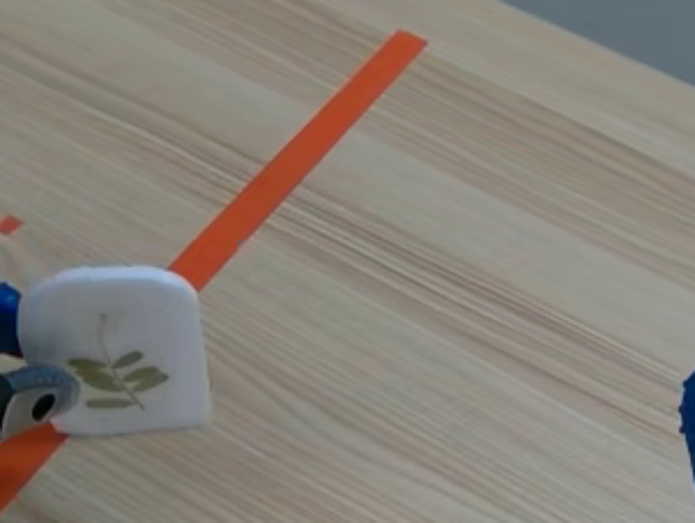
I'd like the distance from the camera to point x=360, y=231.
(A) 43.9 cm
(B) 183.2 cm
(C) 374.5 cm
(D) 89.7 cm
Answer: (A) 43.9 cm
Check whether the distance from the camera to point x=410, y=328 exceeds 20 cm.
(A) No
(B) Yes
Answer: (B) Yes
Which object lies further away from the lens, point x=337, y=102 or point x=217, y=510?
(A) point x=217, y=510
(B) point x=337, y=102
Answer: (B) point x=337, y=102
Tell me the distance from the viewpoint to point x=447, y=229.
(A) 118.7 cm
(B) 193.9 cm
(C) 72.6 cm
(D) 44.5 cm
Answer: (D) 44.5 cm
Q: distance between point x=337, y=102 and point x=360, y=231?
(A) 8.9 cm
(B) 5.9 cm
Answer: (A) 8.9 cm
